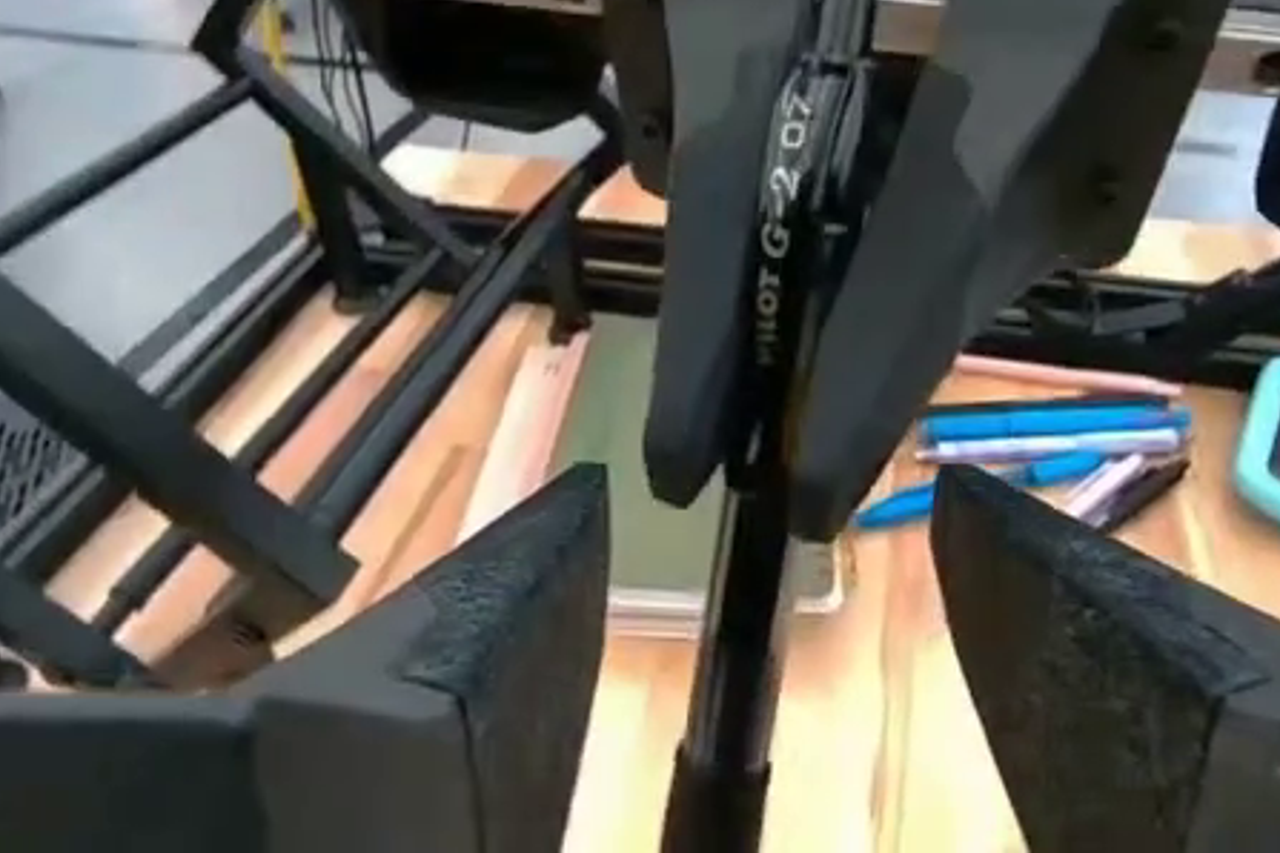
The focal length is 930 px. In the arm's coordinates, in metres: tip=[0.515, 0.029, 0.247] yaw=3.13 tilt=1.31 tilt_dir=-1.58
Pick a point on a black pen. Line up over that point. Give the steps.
Black pen: at (757, 367)
Where the gripper would land: (780, 508)
Offset right in the picture ≈ -0.003 m
Offset up in the picture ≈ -0.002 m
Picture right, in the arm's axes = (cos(yaw), sin(yaw)) = (cos(3.13), sin(3.13)) = (-1.000, 0.012)
Picture up, in the arm's axes = (-sin(yaw), cos(yaw)) = (-0.012, -1.000)
Move = offset right × picture right + offset up × picture up = -0.003 × (-1.000, 0.012) + (-0.002) × (-0.012, -1.000) = (0.003, 0.002) m
Goal = tip + move = (0.515, 0.029) + (0.003, 0.002) = (0.518, 0.031) m
Distance to move = √(0.003² + 0.002²) = 0.004 m
Already lined up (within 0.02 m)? 0.004 < 0.02, so yes
